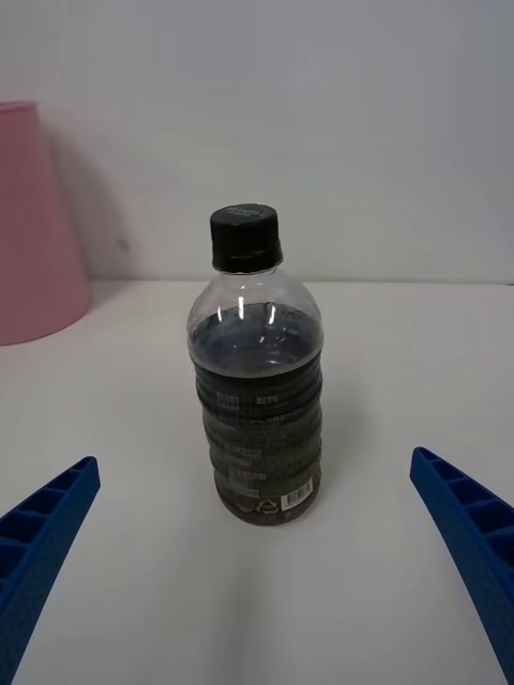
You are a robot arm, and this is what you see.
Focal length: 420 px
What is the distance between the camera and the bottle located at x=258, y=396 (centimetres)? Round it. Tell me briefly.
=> Around 20 centimeters.
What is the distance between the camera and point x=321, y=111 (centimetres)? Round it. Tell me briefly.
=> Around 43 centimeters.
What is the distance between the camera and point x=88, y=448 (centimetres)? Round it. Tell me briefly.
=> Around 32 centimeters.
